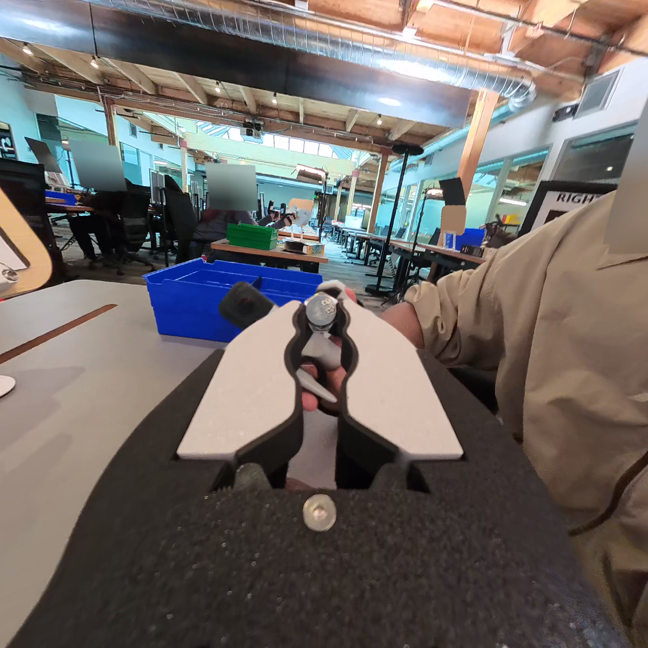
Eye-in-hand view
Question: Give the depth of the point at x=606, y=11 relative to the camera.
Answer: Its depth is about 280.5 centimeters.

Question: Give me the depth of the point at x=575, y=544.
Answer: Depth: 30.1 centimeters.

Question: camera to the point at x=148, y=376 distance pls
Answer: Close to 35.7 centimeters.

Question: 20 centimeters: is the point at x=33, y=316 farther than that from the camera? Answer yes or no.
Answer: yes

